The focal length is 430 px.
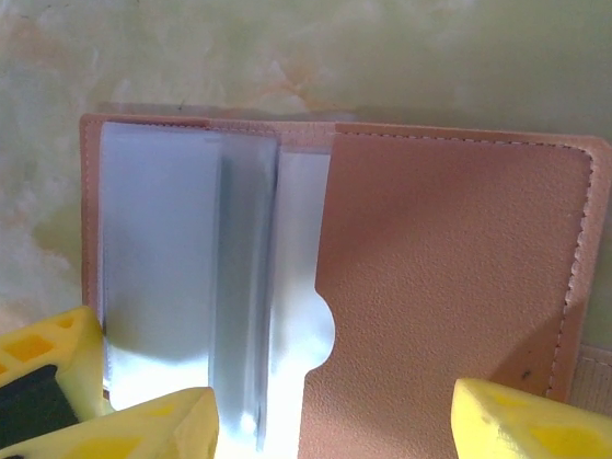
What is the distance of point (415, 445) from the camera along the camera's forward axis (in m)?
0.100

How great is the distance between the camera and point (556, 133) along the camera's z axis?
0.280 feet

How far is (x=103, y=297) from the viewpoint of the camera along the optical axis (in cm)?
15.1

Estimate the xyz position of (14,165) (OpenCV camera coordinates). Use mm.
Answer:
(-128, -28, 192)

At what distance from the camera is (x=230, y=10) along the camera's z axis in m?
0.126

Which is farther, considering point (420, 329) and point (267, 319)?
point (267, 319)

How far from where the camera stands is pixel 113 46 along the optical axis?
15.4cm

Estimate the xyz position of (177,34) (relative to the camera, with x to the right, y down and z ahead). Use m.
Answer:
(-0.041, -0.062, 0.138)

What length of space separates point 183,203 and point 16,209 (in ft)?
0.380

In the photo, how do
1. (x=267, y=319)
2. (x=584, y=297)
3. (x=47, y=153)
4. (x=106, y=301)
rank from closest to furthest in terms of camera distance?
(x=584, y=297) → (x=267, y=319) → (x=106, y=301) → (x=47, y=153)

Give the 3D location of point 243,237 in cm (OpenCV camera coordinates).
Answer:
(-1.7, 0.2, 11.8)

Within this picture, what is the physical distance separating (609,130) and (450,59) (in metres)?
0.036

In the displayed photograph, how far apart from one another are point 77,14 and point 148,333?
0.121 meters

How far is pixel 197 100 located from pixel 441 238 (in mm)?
87

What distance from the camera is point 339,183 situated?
10.5cm

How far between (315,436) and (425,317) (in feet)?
0.153

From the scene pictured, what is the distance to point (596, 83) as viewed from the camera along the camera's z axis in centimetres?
8.1

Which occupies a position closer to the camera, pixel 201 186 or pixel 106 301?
pixel 201 186

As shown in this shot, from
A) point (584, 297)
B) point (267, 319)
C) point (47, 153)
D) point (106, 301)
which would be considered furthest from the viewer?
point (47, 153)

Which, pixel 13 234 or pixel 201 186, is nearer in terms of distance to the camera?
pixel 201 186

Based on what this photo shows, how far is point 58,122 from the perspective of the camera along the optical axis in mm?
173

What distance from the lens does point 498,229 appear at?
8.8 cm

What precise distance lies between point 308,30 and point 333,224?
2.06 inches
